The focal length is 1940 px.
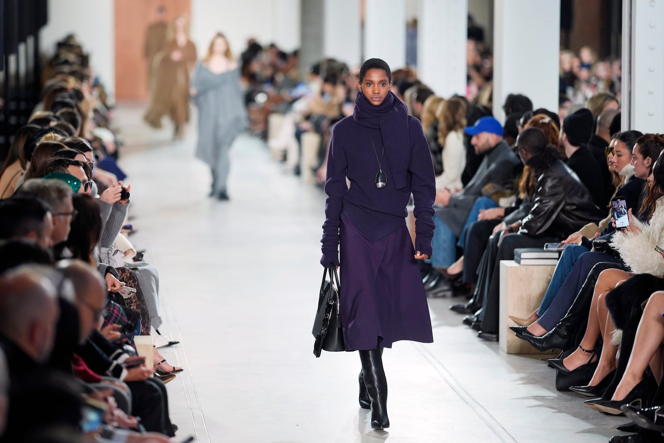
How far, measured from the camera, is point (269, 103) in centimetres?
3195

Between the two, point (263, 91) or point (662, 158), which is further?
point (263, 91)

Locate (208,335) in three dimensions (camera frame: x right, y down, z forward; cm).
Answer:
(-63, 58, 986)

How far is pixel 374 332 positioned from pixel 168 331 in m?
3.11

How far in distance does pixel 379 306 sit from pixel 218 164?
1268cm

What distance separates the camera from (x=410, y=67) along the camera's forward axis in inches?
773

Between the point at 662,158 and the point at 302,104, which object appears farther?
the point at 302,104

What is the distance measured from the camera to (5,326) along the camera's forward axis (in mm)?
3951

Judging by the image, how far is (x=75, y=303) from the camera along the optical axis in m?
4.50

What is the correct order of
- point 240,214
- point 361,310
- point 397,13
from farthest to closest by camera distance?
point 397,13, point 240,214, point 361,310

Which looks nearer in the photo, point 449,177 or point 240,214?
point 449,177

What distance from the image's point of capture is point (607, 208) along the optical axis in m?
9.98

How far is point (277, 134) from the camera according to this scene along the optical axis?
94.2 ft

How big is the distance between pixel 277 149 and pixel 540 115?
16838mm

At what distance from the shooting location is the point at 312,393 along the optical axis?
7996 mm

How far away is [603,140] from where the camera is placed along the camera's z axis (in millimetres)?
11148

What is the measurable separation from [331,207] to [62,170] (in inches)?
41.1

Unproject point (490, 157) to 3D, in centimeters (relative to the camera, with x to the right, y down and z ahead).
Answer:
(95, -38, 1160)

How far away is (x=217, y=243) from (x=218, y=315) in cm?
453

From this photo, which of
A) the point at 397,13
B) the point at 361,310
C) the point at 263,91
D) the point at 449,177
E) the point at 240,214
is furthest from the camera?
the point at 263,91

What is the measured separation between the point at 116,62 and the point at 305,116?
23.3 meters

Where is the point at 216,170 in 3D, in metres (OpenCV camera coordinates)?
(-1.18, -0.53, 19.83)

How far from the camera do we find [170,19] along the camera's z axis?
47469mm
